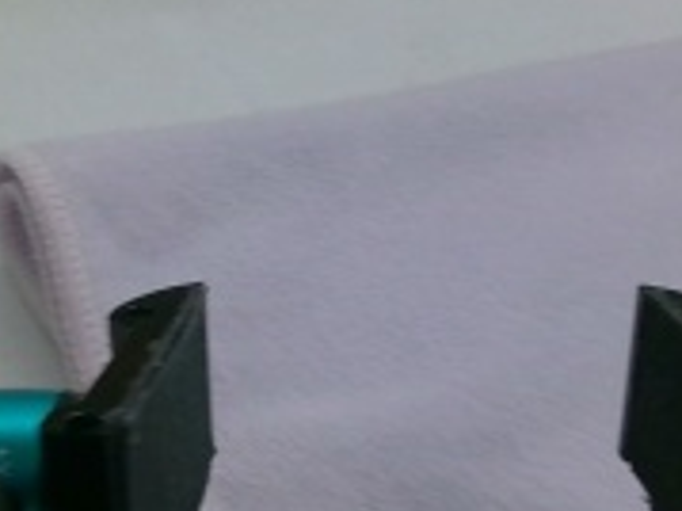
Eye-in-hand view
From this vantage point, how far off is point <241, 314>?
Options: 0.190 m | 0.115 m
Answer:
0.190 m
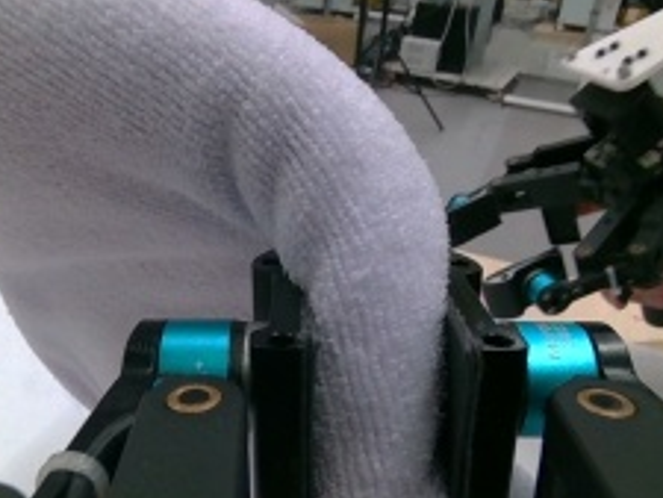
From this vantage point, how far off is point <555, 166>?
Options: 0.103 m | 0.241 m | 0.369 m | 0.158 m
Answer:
0.369 m
